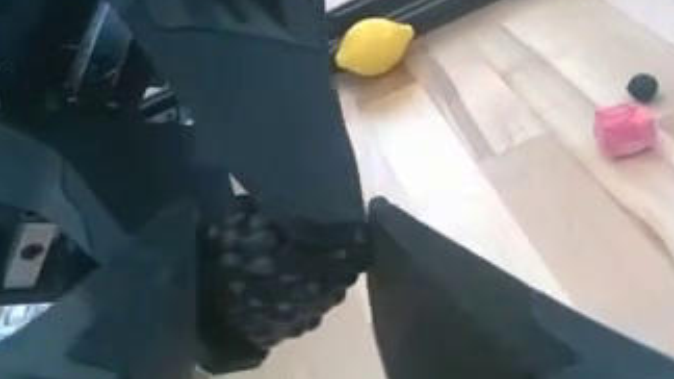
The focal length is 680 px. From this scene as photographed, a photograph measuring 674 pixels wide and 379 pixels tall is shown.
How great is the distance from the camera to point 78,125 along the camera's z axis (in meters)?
0.136

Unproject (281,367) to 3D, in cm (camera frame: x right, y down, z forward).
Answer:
(-3.0, 9.3, 36.5)

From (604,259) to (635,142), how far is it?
0.074m

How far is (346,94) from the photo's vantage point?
1.732 ft

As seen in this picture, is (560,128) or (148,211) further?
(560,128)

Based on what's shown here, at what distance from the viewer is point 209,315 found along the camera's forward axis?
0.105 meters

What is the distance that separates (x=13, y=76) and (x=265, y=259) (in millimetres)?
80

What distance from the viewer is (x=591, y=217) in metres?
0.371

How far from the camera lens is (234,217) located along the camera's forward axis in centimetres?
10.3

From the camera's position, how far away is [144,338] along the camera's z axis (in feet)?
0.218

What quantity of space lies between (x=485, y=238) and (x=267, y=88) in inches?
11.78

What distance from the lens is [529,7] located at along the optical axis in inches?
20.71

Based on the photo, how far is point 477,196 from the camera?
407 mm

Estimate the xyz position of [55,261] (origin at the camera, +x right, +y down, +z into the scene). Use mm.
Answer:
(-79, 20, 181)

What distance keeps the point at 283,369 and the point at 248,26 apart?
286 mm

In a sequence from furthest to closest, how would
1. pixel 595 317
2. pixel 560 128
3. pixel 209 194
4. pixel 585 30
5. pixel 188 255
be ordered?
1. pixel 585 30
2. pixel 560 128
3. pixel 595 317
4. pixel 209 194
5. pixel 188 255

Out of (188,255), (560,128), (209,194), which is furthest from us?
(560,128)

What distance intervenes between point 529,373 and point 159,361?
3.8 cm

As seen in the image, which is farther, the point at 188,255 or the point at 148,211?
the point at 148,211

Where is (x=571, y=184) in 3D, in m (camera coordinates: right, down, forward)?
(0.124, -0.004, 0.390)

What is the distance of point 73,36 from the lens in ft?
0.477

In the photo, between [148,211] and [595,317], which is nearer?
[148,211]
